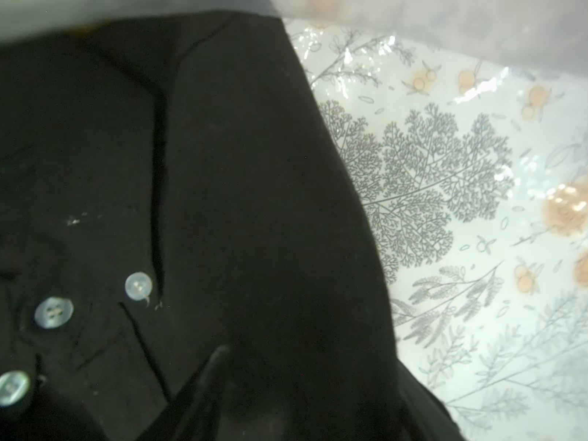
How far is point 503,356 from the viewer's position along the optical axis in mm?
151

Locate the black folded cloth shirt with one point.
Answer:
(207,229)

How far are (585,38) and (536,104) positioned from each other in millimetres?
55

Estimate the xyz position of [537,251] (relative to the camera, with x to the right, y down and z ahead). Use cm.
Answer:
(15.3, 1.8, 15.3)

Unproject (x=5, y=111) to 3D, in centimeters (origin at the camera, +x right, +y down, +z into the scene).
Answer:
(-11.9, -4.2, 10.3)

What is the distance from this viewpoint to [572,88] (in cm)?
15.6

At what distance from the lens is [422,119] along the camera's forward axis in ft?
0.479

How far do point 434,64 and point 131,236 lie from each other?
0.612 feet

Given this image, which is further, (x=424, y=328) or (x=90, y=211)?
(x=424, y=328)

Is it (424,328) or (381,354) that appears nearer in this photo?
(381,354)

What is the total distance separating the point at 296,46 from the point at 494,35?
12.3 centimetres

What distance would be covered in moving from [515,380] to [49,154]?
0.273 m

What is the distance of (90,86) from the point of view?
110mm

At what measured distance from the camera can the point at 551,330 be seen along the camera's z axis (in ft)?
0.505

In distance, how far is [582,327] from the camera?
15.6cm

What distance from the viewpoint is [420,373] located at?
0.145 metres

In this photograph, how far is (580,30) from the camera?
157 millimetres

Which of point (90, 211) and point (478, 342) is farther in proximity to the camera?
point (478, 342)
